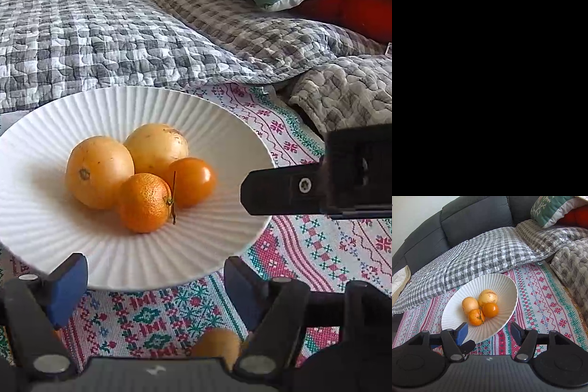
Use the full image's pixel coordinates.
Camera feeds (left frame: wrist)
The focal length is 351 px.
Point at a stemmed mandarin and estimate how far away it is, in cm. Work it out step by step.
Position in the image: (144, 204)
Edges: (142, 233), (144, 173)
Size in the image = √((144 - 142)² + (233 - 173)²) = 60 px
Physical size ≈ 3.9 cm
Depth = focal length · physical size / size in the image = 351 · 3.9 / 60 = 22.8 cm
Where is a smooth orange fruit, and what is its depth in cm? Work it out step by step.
Position in the image: (192, 181)
Edges: (189, 157), (198, 204)
Size in the image = √((198 - 189)² + (204 - 157)²) = 48 px
Physical size ≈ 3.3 cm
Depth = focal length · physical size / size in the image = 351 · 3.3 / 48 = 24.1 cm
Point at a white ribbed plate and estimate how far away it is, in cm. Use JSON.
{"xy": [25, 199], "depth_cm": 23.3}
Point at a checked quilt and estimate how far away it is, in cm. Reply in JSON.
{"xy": [25, 48], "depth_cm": 35.6}
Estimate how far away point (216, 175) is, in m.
0.267
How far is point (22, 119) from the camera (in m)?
0.279
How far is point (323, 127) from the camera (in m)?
0.345
